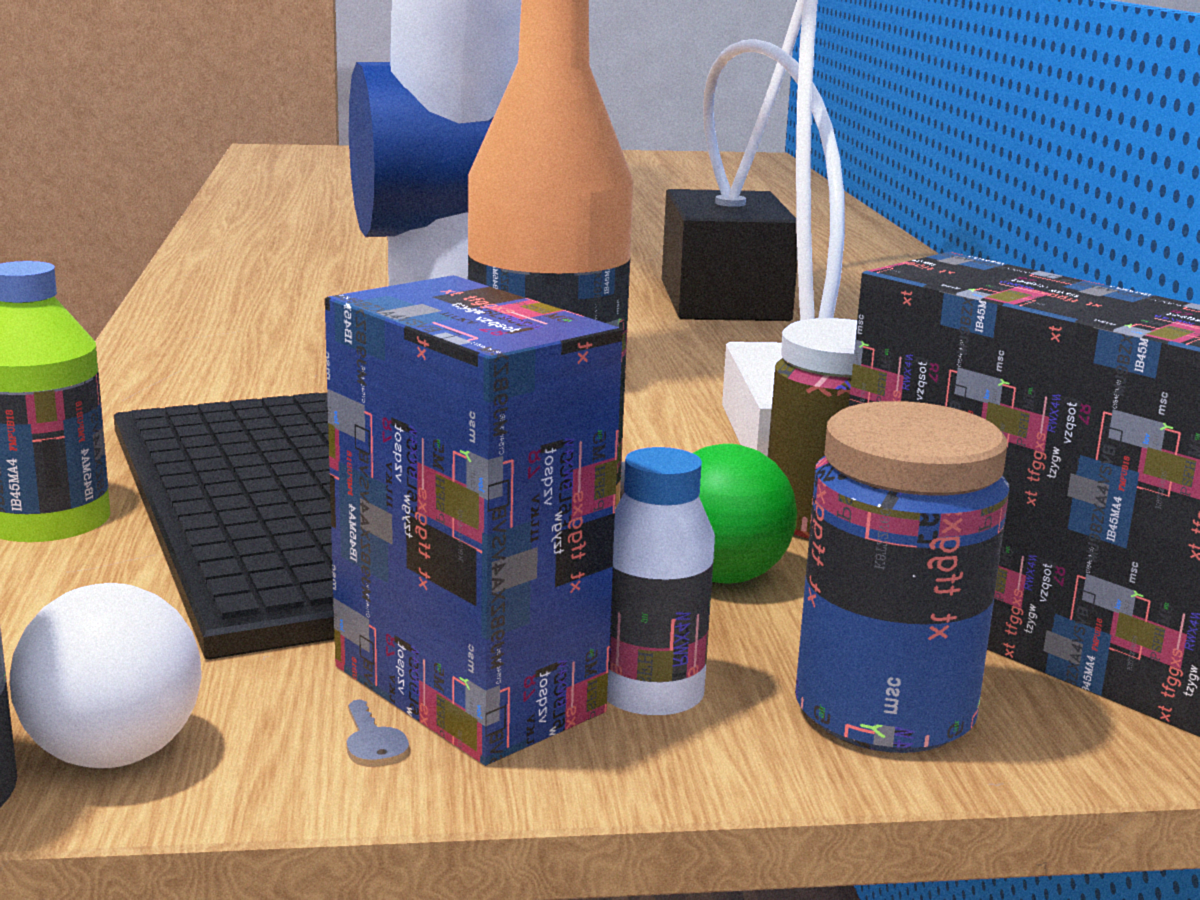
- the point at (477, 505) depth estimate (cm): 52
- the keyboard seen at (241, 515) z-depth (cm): 73
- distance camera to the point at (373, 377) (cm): 56
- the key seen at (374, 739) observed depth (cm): 57
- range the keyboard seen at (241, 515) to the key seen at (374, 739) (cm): 20
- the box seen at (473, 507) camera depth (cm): 53
